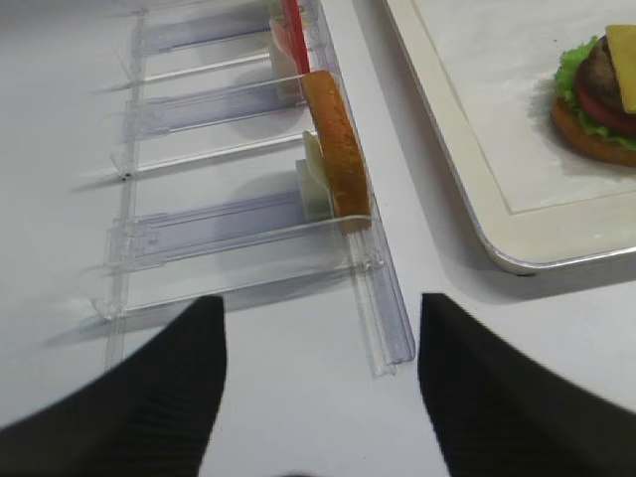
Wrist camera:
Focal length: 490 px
how far to strafe and how far to raise or lower to aim at the tomato slice @ (x=621, y=123)
(in inches) Reply in plain English. You'd go 7.6 in right and 0.4 in up.
The lettuce — how far ahead of the fingertips along the approach axis, in inches? Reply in plain English. Approximately 10.7 in.
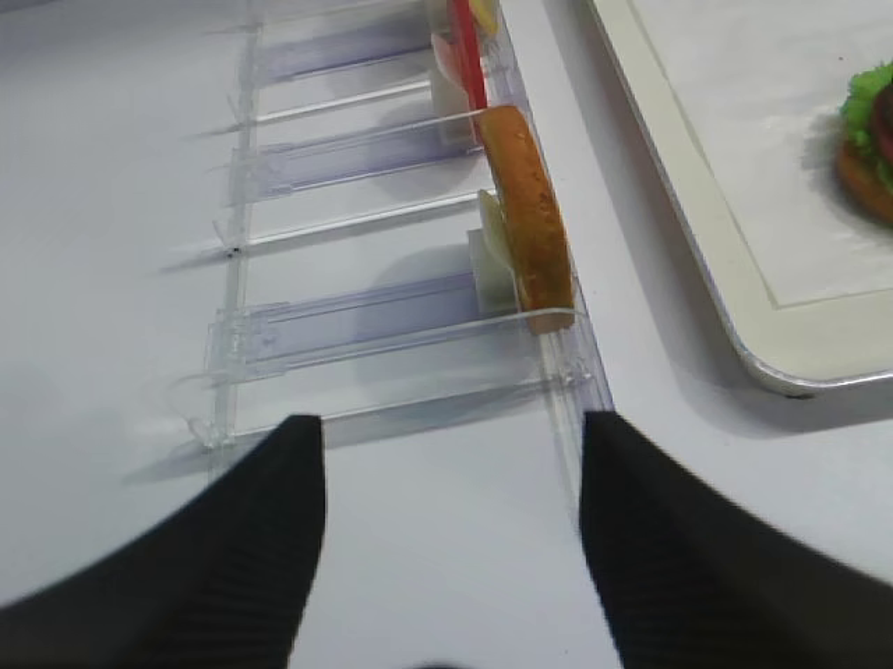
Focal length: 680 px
how far to strafe and how far to raise or lower to aim at the lettuce
(in inches) Reply in plain English. You'd go 8.4 in right and 1.8 in up.
The lettuce — how far ahead of the fingertips along the approach axis, in inches? Reply in plain English. Approximately 10.2 in.
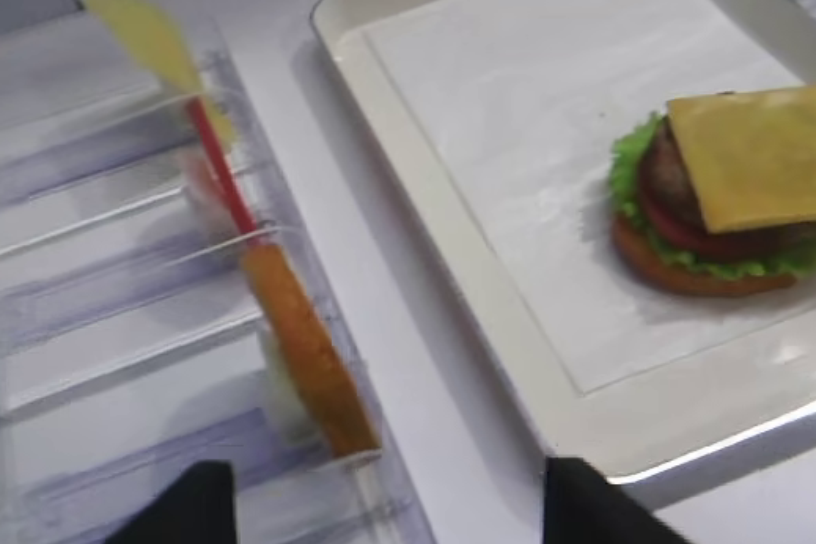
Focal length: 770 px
The lettuce — how far ahead of the fingertips along the approach axis, in inches? Reply in plain English. Approximately 9.0 in.
